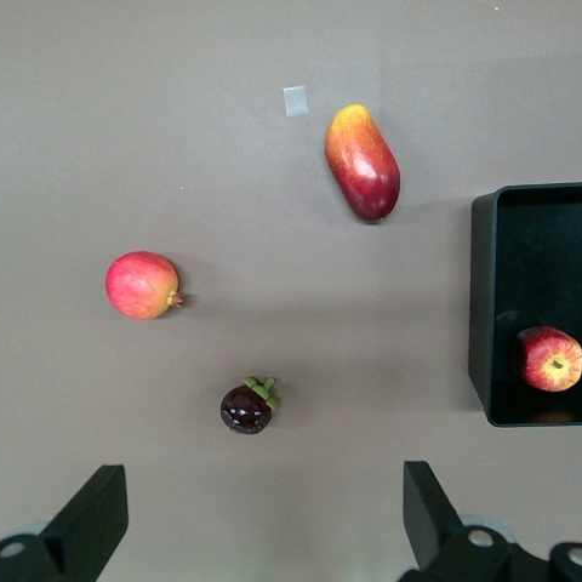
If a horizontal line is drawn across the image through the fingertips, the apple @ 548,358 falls above it.
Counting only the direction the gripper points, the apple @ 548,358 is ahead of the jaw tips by 329 mm.
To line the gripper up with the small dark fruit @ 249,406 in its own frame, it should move 46 mm left and 98 mm down.
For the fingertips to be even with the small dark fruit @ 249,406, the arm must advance 370 mm.
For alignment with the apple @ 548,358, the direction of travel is right.
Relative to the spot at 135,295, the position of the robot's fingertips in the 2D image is lower.
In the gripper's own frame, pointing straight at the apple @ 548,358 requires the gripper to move down.
